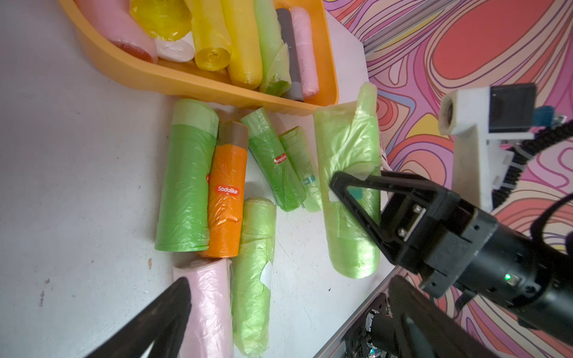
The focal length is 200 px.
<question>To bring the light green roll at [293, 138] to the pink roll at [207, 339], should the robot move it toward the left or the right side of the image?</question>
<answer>left</answer>
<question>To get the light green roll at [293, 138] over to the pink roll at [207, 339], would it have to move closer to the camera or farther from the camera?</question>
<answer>closer</answer>
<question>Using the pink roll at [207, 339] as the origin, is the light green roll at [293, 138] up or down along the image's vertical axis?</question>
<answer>up</answer>
